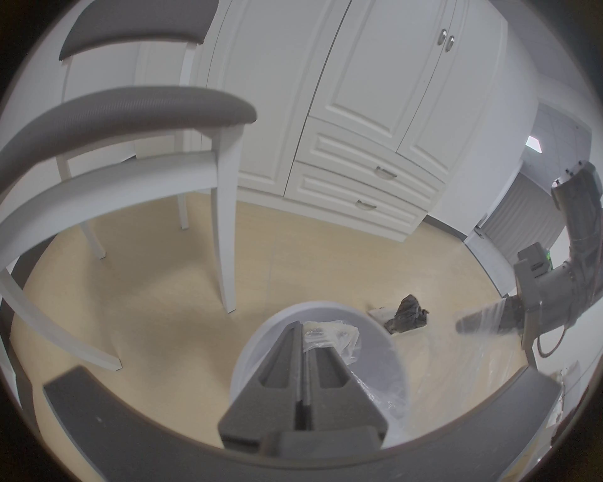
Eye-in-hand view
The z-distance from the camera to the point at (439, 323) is 55 cm.
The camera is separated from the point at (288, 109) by 49 cm.
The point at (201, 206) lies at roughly 65 cm from the camera.
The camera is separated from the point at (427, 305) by 61 cm.
